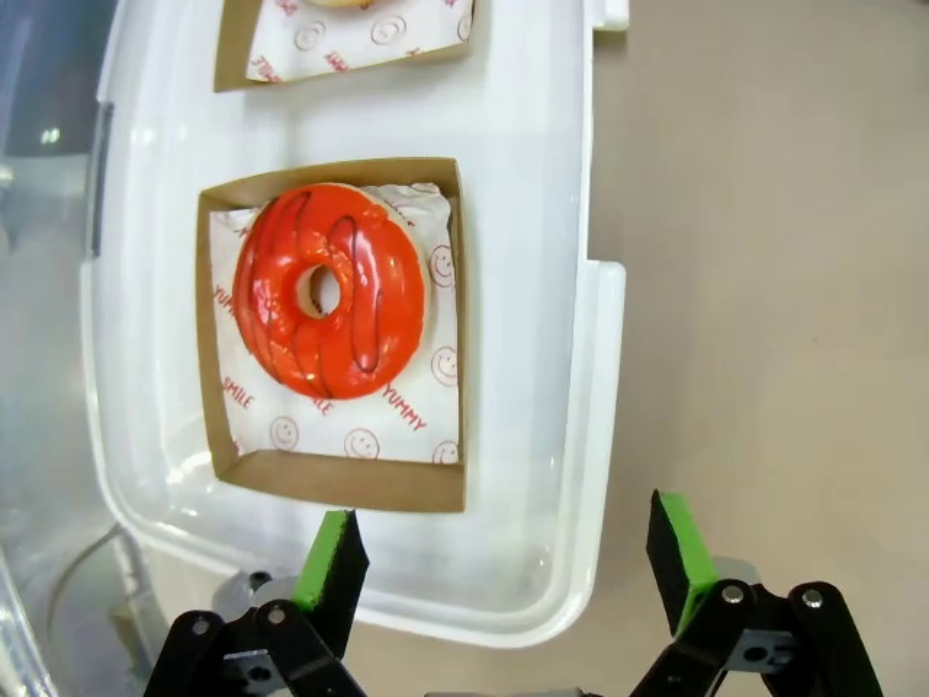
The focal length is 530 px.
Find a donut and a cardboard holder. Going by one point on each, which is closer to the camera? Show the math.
Donut: pixel (340, 355), depth: about 20.8 cm
Cardboard holder: pixel (388, 485), depth: about 23.3 cm
Depths: 20.8 < 23.3
Answer: donut
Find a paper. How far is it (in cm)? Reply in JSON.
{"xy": [305, 39], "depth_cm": 22.7}
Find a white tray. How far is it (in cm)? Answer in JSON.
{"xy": [498, 574], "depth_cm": 24.3}
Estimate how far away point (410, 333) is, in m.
0.208
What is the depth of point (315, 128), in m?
0.236
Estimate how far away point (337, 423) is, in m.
0.253
